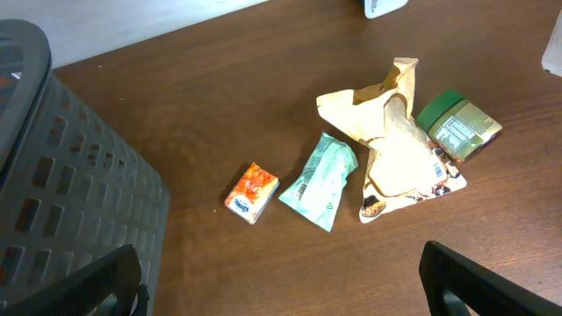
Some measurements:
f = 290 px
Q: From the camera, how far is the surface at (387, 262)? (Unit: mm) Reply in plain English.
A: The surface at (387, 262) is at a depth of 369 mm.
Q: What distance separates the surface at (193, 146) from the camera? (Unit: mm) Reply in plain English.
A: The depth of the surface at (193, 146) is 496 mm.
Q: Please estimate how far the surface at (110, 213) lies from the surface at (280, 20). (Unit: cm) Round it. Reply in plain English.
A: Taking depth into account, the surface at (110, 213) and the surface at (280, 20) are 47 cm apart.
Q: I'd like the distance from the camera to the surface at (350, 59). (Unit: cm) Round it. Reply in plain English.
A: The surface at (350, 59) sits 51 cm from the camera.
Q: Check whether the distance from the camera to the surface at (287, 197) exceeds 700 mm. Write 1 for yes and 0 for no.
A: 0
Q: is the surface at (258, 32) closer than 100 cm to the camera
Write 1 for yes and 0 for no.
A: 1
